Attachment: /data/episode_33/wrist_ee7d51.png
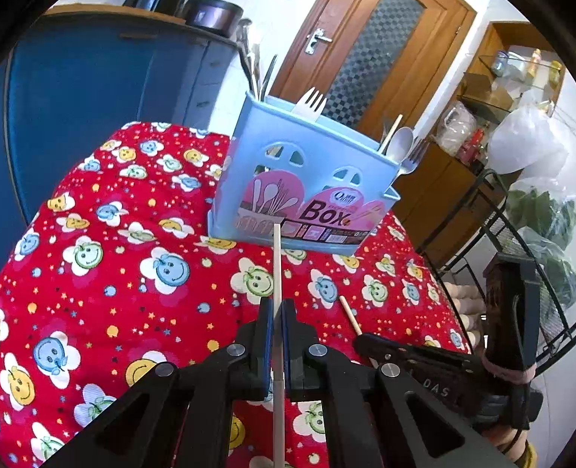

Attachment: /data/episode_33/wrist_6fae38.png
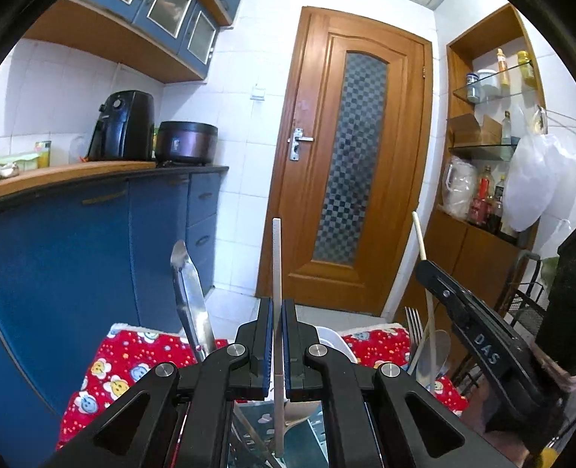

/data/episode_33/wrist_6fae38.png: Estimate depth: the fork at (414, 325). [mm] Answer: 185 mm, roughly.
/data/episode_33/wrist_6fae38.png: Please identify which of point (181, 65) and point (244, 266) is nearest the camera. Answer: Point (181, 65) sits closer.
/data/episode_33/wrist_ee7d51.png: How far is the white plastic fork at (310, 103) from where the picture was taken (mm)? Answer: 199 mm, roughly.
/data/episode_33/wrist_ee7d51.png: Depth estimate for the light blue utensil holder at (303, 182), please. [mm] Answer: About 186 mm.
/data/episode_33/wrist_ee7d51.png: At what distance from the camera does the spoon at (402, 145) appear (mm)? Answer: Roughly 245 mm.
